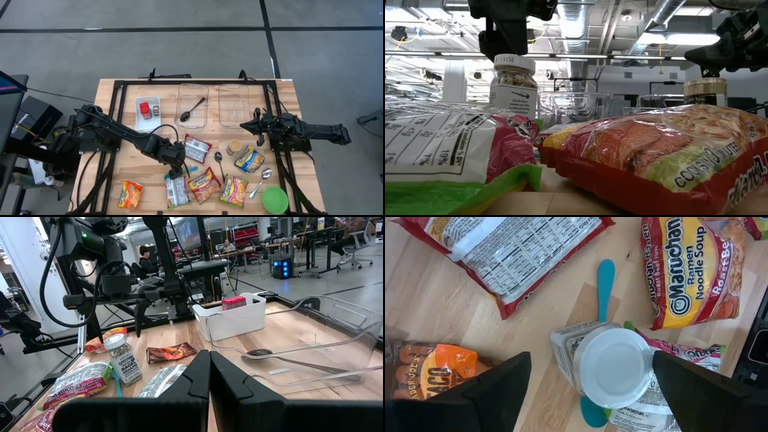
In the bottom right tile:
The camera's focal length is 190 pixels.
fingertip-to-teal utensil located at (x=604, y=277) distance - 12.8 cm
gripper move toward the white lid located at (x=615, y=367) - 1.0 cm right, 0.1 cm down, 0.5 cm back
